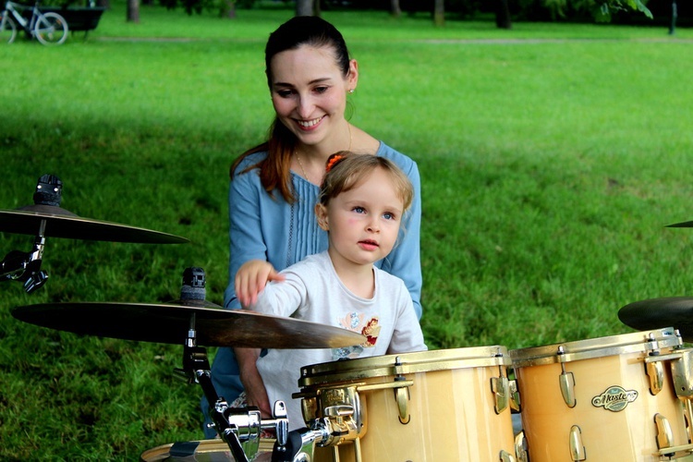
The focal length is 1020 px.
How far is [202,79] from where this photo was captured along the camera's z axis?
14883 mm

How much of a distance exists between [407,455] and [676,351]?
87 cm

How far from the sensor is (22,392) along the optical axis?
194 inches

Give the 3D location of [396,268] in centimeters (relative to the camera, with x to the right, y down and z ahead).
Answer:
(18, 13, 363)

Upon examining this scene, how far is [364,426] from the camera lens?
8.71 ft

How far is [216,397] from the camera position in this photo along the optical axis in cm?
241

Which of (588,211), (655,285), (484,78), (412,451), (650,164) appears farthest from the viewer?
(484,78)

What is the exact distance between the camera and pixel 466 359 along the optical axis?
268 centimetres

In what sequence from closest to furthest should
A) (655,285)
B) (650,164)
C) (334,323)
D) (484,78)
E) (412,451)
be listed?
1. (412,451)
2. (334,323)
3. (655,285)
4. (650,164)
5. (484,78)

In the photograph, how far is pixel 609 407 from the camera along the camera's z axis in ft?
9.37

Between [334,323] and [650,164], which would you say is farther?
[650,164]

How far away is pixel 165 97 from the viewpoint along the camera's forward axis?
42.2 ft

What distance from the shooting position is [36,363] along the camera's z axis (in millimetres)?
5176

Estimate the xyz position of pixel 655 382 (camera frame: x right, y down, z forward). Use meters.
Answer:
(0.88, 0.43, 2.88)

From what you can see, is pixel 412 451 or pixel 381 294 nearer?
pixel 412 451

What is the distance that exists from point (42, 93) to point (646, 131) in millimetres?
7166

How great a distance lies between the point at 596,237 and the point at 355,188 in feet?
15.5

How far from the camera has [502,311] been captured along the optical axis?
6.14 meters

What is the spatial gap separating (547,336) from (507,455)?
3.19m

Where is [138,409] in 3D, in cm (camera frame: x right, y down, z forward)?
(-100, 86, 486)

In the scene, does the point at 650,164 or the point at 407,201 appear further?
the point at 650,164

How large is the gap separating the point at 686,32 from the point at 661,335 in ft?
82.2

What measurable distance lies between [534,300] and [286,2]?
35.2 metres
